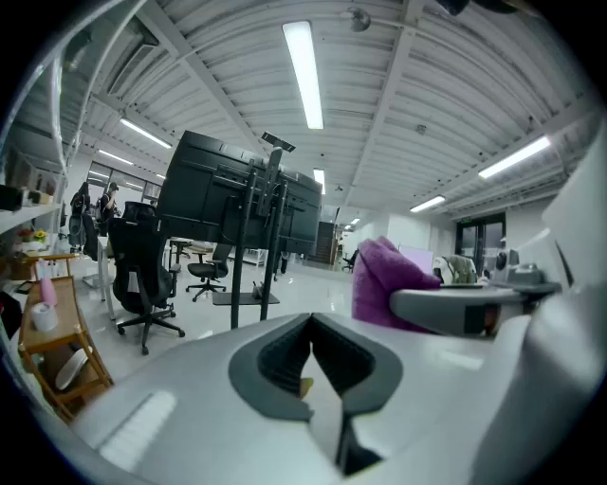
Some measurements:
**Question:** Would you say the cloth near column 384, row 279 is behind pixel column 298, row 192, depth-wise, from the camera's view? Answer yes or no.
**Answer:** no

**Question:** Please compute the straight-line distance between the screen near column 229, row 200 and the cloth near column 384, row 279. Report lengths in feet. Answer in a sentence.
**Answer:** The cloth near column 384, row 279 lies at a distance from the screen near column 229, row 200 of about 3.1 ft.

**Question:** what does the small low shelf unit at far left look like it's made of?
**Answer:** It looks like wood.

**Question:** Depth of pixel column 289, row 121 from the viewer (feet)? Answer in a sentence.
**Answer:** Pixel column 289, row 121 is at a depth of 6.0 ft.

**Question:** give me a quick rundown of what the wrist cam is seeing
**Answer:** It's a fisheye view of a bright open office or lab with a glossy floor and strip lights on a white ceiling. A big black display on a stand faces away near the middle, with office chairs around it and a small shelf on the left. The dark gripper jaws are in the foreground, with a purple fabric item behind them on the right.

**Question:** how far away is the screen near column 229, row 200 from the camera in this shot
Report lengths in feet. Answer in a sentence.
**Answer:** The z-distance from the camera to the screen near column 229, row 200 is 2.7 ft.

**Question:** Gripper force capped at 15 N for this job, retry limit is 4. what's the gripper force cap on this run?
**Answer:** The gripper force is capped at 15 N.

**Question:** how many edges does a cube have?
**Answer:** A cube has 12 edges.

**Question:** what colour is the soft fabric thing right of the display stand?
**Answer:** It's purple.

